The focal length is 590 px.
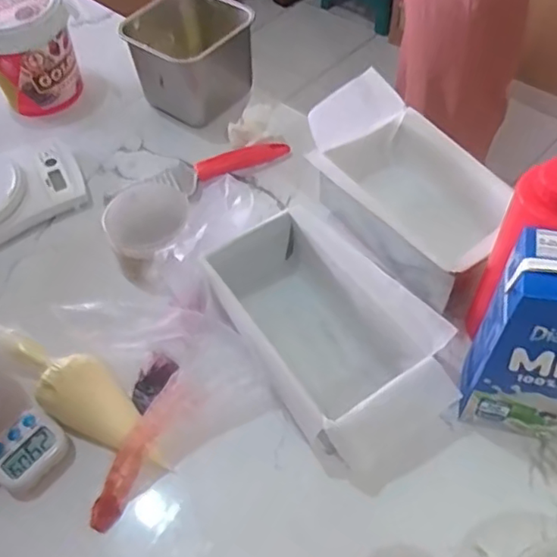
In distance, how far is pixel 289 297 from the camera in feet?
1.978

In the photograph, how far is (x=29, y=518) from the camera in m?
0.474

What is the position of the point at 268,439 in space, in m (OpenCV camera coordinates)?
(-0.009, 0.139, 0.509)

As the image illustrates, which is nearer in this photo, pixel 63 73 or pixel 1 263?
pixel 1 263

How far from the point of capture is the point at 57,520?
476 millimetres

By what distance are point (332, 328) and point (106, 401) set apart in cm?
22.1

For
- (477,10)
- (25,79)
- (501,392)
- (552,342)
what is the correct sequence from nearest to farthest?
(552,342) < (501,392) < (25,79) < (477,10)

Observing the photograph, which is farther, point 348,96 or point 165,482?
point 348,96

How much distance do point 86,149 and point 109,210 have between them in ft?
0.625

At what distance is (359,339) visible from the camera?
55.1cm

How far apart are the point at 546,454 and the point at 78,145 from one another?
0.624m

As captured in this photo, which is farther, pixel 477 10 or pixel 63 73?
pixel 477 10

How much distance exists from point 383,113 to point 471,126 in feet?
3.096

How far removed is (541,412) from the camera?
1.531 ft

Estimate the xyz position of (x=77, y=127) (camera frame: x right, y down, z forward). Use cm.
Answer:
(-26.4, -19.8, 77.4)

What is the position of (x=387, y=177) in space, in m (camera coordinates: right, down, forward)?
(0.120, -0.111, 0.663)

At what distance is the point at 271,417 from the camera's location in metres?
0.519

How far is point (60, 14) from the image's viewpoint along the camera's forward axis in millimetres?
717

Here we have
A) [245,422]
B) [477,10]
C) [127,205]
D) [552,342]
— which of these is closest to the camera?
[552,342]

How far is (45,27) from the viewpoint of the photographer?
2.283 feet

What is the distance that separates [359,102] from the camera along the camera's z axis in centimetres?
62.5

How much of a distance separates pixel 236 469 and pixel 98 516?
11.8 centimetres

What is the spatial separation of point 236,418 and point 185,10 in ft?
1.771
